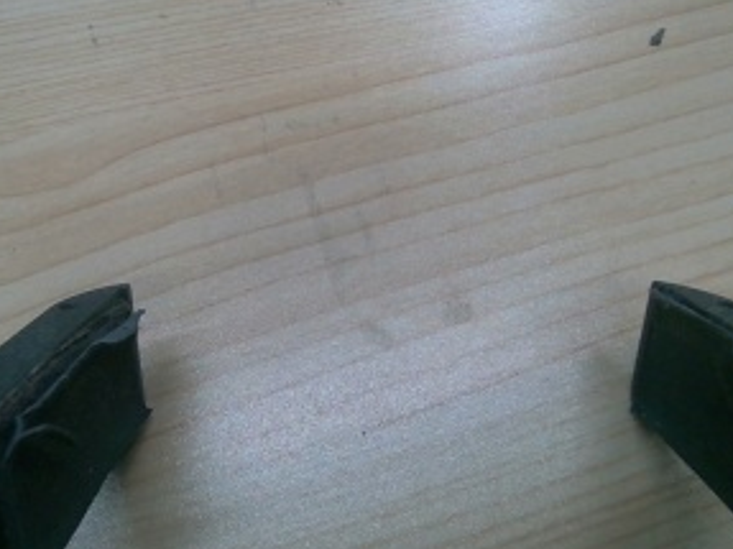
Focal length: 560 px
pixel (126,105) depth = 5.1 inches.
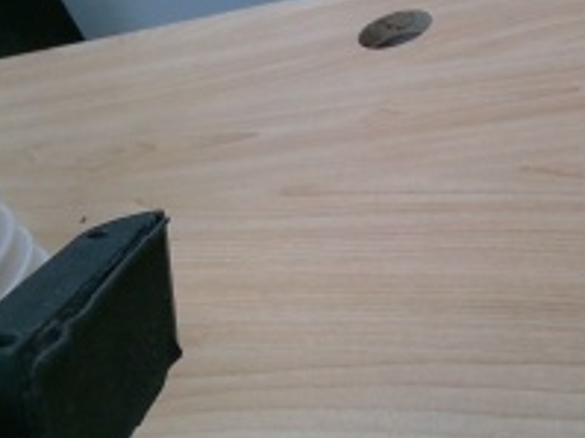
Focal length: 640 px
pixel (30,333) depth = 2.8 inches.
